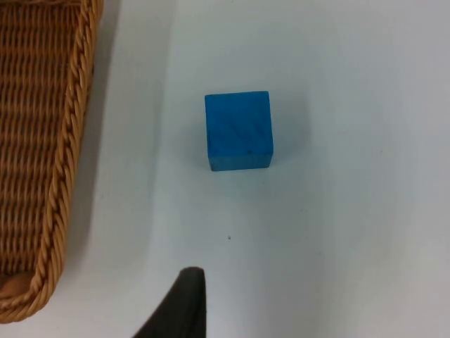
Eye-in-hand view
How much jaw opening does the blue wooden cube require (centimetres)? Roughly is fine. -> 5 centimetres
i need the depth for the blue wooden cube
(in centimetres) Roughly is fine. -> 32 centimetres
